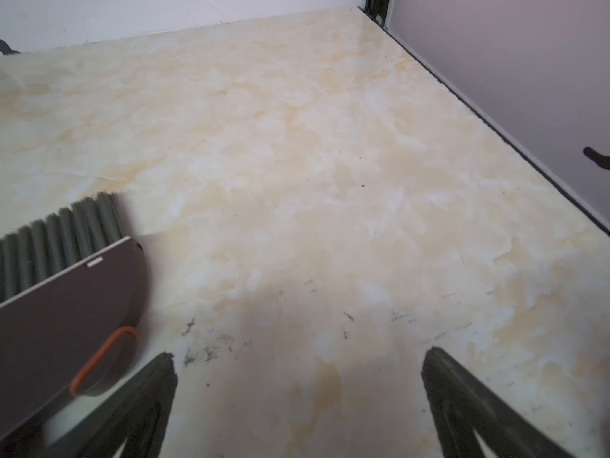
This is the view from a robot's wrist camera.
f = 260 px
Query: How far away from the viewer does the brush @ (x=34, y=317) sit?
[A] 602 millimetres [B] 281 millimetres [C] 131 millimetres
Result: [C]
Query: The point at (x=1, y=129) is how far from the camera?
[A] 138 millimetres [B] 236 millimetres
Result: [B]
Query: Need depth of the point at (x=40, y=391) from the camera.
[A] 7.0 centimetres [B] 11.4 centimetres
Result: [B]
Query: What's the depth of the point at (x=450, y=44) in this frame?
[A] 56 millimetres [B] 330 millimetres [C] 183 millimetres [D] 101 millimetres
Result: [B]
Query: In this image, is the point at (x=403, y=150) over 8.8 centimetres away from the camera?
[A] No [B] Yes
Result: [B]
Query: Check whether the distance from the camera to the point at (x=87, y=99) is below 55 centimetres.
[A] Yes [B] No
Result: [A]
